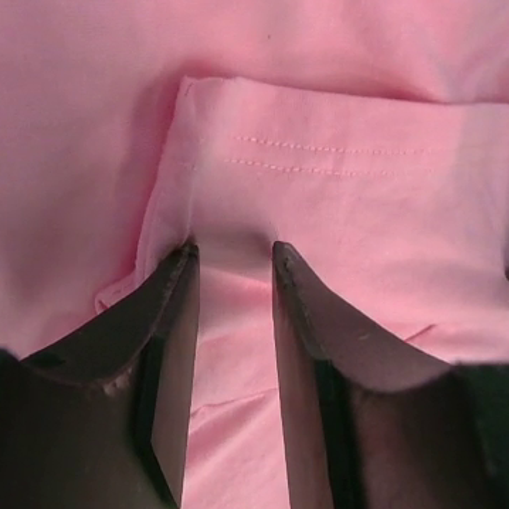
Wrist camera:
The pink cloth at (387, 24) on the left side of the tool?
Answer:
no
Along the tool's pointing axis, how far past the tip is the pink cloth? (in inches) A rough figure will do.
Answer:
~2 in
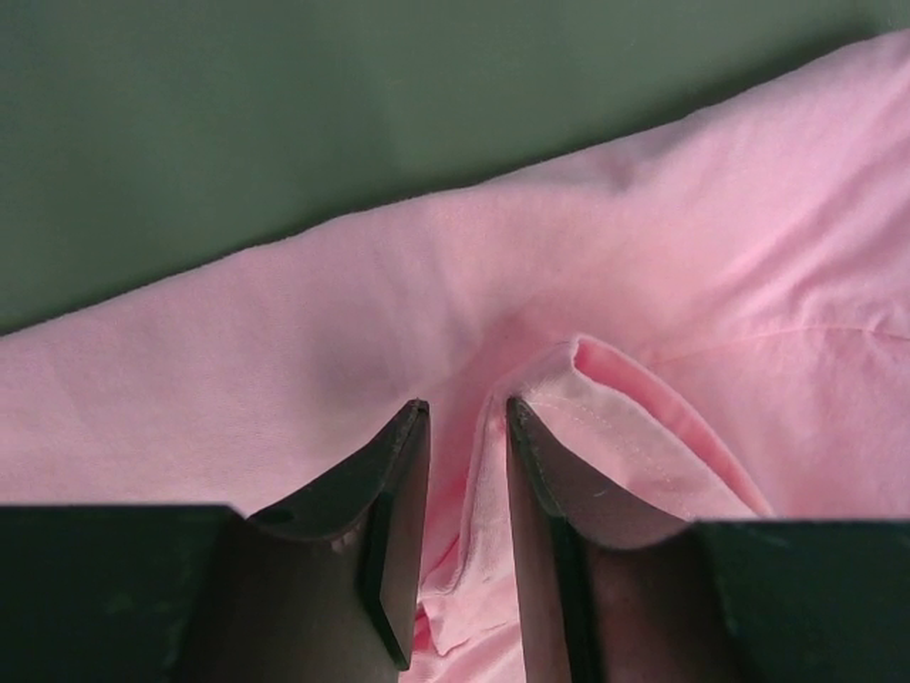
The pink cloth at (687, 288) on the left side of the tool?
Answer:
no
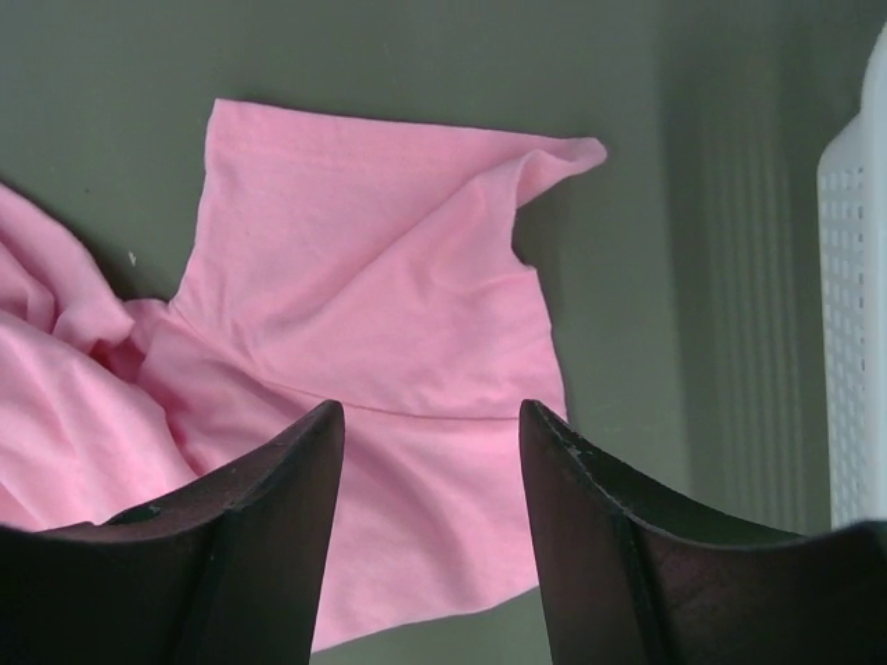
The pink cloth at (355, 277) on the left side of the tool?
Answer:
yes
